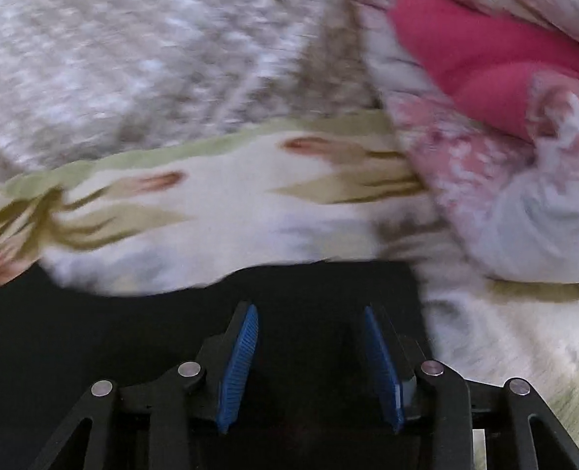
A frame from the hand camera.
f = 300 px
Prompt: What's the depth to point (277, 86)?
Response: 40.8 cm

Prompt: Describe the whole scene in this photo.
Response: A dark piece of cloth lies on light, patterned bedding, with a pink item and floral fabric at the upper right. Black gripper parts with blue strips reach in from the bottom edge, and the background is blurry.

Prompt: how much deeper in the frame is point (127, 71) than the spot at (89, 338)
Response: 19.4 cm

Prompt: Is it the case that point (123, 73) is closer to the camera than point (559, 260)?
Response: no

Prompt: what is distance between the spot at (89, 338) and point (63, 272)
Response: 11.5 cm

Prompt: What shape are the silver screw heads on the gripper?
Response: The silver screw heads are round.

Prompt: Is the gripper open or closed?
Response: The gripper is open, with a clear gap between its two fingers.

